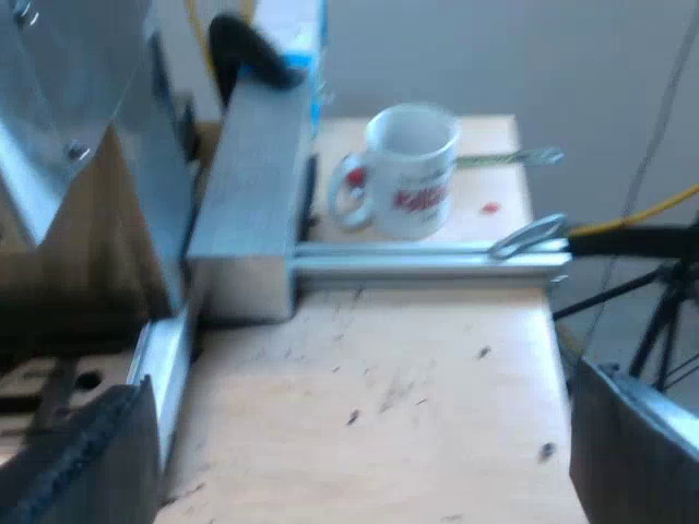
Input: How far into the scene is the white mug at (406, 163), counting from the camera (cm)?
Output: 58 cm
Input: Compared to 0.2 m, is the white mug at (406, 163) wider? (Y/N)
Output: N
